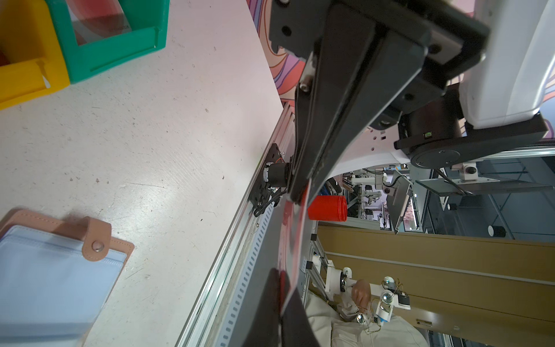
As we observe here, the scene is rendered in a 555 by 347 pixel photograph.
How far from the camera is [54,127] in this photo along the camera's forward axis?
0.185m

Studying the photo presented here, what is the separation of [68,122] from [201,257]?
245mm

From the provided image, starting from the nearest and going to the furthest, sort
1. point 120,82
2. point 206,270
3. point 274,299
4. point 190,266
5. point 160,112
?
1. point 274,299
2. point 120,82
3. point 160,112
4. point 190,266
5. point 206,270

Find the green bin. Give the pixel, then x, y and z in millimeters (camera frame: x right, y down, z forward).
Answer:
(120, 51), at (-166, -117, 203)

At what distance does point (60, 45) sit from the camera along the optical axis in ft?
0.488

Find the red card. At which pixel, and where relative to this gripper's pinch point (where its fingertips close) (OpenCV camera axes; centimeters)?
[96, 17], offset (-19.2, -20.2, 11.1)

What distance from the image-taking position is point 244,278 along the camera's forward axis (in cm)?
43.4

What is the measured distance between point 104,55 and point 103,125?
0.229ft

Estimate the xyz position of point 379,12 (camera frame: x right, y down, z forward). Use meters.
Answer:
(0.040, -0.059, 0.078)

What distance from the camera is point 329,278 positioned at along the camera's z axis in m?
1.022

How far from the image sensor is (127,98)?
0.241m

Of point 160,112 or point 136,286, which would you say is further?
point 160,112

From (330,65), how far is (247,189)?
0.403 metres

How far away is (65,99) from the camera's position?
0.632 ft

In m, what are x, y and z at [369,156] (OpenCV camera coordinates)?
(0.151, -0.022, 0.324)

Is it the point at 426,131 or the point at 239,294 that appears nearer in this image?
the point at 426,131

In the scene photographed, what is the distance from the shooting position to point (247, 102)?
480mm

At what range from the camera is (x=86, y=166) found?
0.205 metres

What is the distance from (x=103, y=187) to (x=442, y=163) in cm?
44.1
